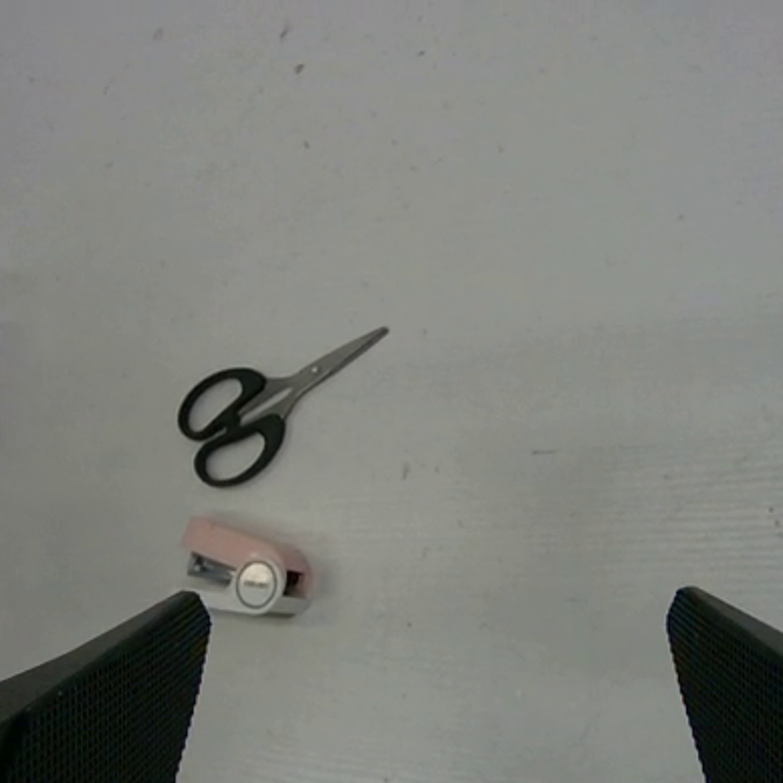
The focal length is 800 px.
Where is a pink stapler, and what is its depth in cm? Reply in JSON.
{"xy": [247, 574], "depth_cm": 34.6}
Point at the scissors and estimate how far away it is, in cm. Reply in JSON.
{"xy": [259, 412], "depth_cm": 38.9}
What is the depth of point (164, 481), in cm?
40.4
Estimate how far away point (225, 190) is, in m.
0.42
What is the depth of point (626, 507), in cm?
31.9
